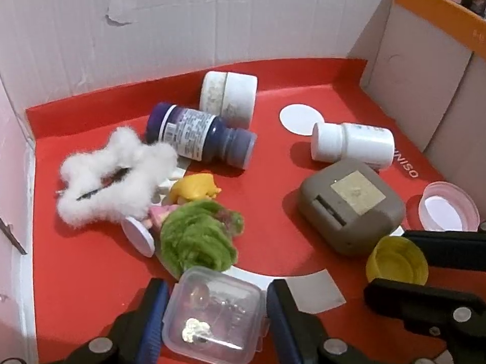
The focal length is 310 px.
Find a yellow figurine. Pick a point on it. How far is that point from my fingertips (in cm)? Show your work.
Where the fingertips would meet: at (216, 288), depth ≈ 13.1 cm
Yellow figurine: at (194, 187), depth ≈ 13.7 cm
Forward = object depth - fingertip depth = 13.7 - 13.1 = 0.6 cm
Right of the fingertips ≈ -0.9 cm
Down from the fingertips ≈ -4.4 cm
Distance = √(forward² + right² + down²) = √(0.6² + (-0.9)² + (-4.4)²) = 4.5 cm
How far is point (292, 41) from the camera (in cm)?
19.0
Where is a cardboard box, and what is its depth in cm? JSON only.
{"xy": [95, 314], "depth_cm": 12.1}
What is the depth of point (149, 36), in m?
0.160
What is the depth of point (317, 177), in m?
0.147
